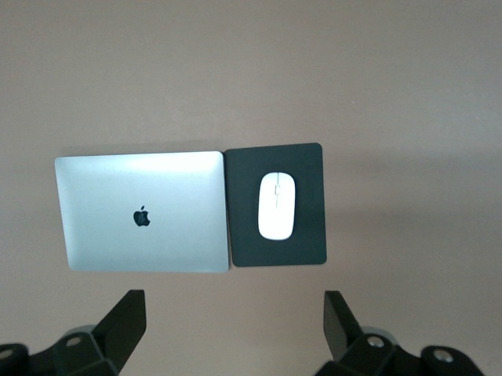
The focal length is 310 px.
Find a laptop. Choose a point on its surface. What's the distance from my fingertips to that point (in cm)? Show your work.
Where the fingertips would meet: at (234, 306), depth ≈ 16.4 cm
Laptop: at (140, 211), depth ≈ 52.9 cm
Forward = object depth − fingertip depth = 52.9 − 16.4 = 36.5 cm
Right of the fingertips ≈ -18.8 cm
Down from the fingertips ≈ -2.6 cm
Straight-line distance = √(forward² + right² + down²) = √(36.5² + (-18.8)² + (-2.6)²) = 41.1 cm
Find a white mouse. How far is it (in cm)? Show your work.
Position in the image: (276, 207)
Edges: (274, 240), (278, 172)
Size in pixels = √((278 − 274)² + (240 − 172)²) = 68 px
True size ≈ 11.3 cm
Distance = focal length × true size / size in pixels = 310 × 11.3 / 68 = 51.5 cm
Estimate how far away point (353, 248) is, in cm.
51.6
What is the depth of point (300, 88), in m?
0.484
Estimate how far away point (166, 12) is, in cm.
48.6
